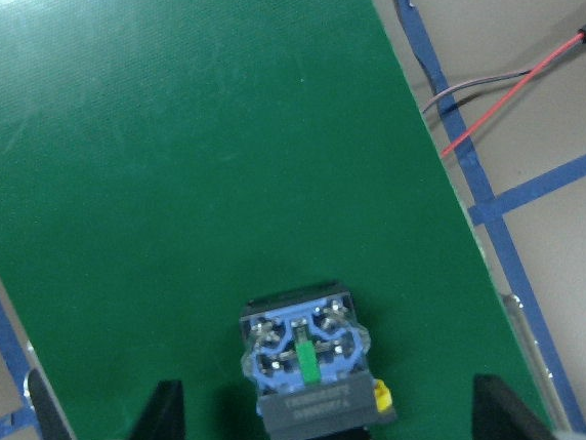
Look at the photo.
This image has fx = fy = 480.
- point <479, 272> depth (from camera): 16.2 centimetres
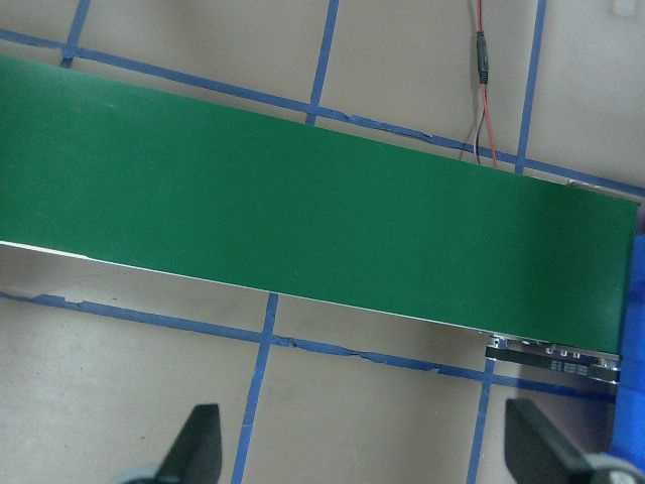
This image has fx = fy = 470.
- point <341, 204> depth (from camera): 41.2 centimetres
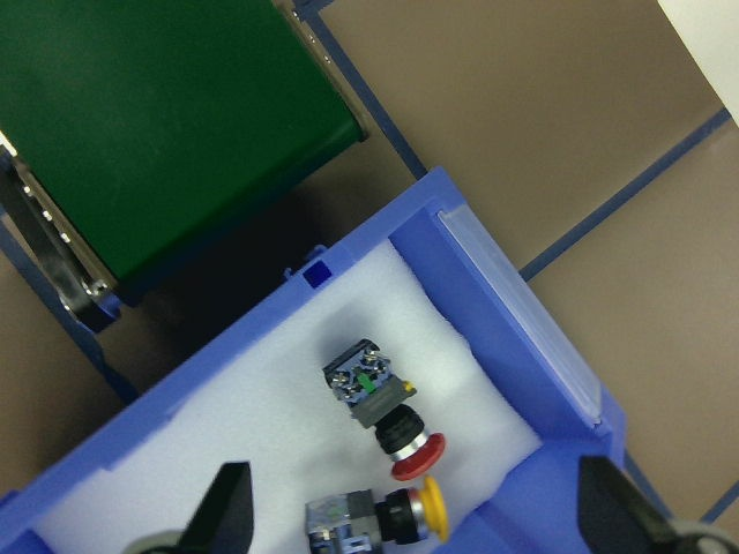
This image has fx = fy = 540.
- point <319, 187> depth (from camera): 35.7 centimetres
